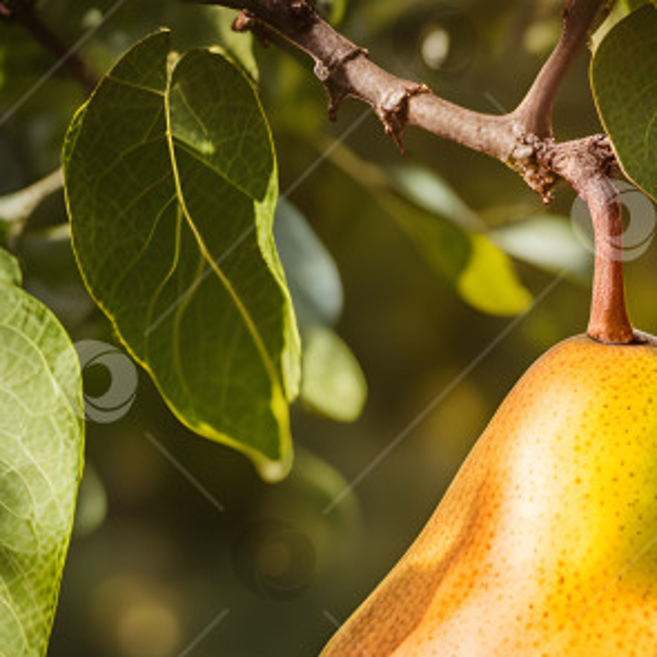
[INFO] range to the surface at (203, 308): 364 mm
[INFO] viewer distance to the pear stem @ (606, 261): 390 mm
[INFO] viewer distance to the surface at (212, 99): 373 mm
